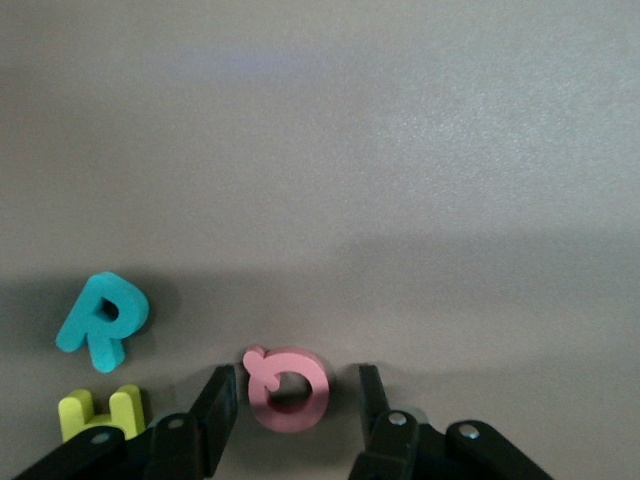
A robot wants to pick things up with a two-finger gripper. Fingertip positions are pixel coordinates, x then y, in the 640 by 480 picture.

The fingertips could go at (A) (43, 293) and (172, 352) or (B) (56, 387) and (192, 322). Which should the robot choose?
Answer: A

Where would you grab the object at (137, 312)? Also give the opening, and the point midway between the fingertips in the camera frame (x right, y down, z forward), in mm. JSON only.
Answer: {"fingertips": [[58, 288], [161, 350]], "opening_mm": 48, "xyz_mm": [-86, 31, 155]}

